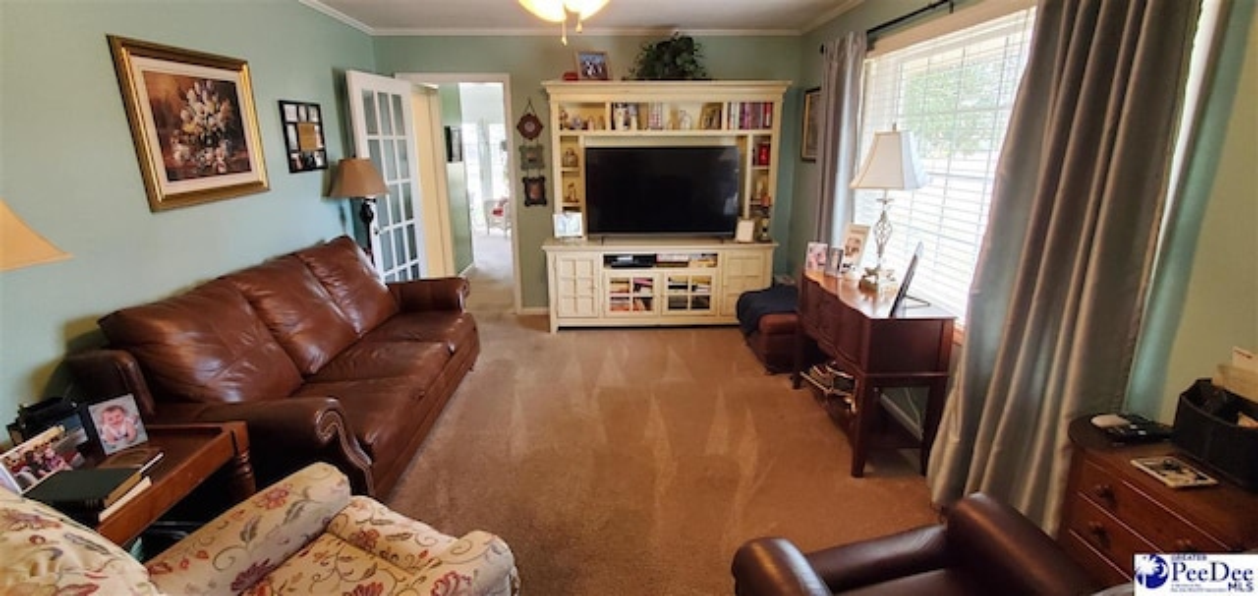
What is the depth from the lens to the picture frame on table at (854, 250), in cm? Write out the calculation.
Edges: (859, 223), (849, 271)
Real size across the line of sight ≈ 26.0 cm
Size in pixels = √((859 - 849)² + (271 - 223)²) = 49 px
Focal length ≈ 560 px
Distance = focal length × real size / size in pixels = 560 × 26.0 / 49 = 297.1 cm
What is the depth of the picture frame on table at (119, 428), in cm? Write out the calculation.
Edges: (90, 432), (141, 415)
Real size across the line of sight ≈ 15.9 cm
Size in pixels = √((141 - 90)² + (432 - 415)²) = 54 px
Distance = focal length × real size / size in pixels = 560 × 15.9 / 54 = 164.9 cm
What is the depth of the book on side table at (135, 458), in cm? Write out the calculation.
Edges: (97, 466), (164, 453)
Real size across the line of sight ≈ 19.3 cm
Size in pixels = √((164 - 97)² + (466 - 453)²) = 68 px
Distance = focal length × real size / size in pixels = 560 × 19.3 / 68 = 158.9 cm
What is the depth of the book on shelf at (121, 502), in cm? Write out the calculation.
Edges: (98, 520), (150, 478)
Real size across the line of sight ≈ 17.3 cm
Size in pixels = √((150 - 98)² + (520 - 478)²) = 67 px
Distance = focal length × real size / size in pixels = 560 × 17.3 / 67 = 144.6 cm
